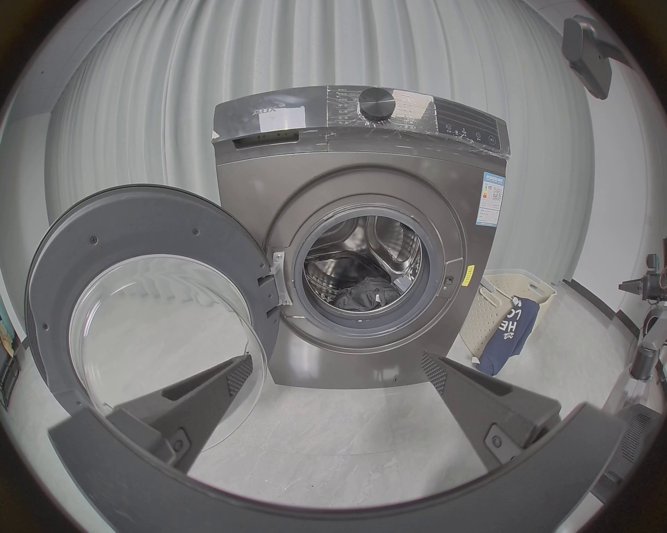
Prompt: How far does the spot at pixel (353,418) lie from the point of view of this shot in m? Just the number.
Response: 0.480

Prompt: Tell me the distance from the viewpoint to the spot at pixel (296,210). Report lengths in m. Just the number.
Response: 0.324

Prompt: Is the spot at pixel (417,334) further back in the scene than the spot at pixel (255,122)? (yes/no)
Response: yes

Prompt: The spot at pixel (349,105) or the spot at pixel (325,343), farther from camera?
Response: spot at pixel (325,343)

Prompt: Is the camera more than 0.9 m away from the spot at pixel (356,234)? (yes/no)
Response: no

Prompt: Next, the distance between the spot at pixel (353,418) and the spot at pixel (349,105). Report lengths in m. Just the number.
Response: 0.802

